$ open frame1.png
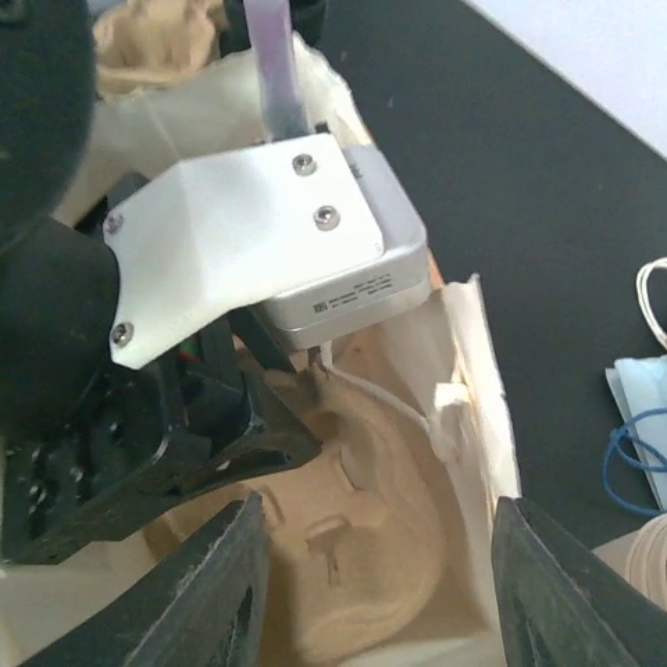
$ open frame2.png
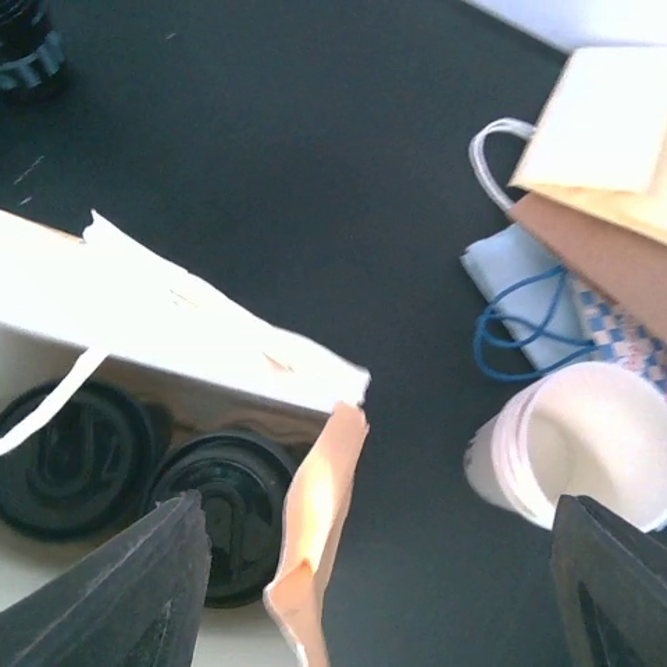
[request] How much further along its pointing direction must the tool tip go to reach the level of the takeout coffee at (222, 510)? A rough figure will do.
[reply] around 5 in
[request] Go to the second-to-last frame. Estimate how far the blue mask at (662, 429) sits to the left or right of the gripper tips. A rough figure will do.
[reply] 9 in right
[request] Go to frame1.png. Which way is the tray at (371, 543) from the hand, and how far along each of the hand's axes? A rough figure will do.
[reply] 0 in left, 4 in down, 4 in forward
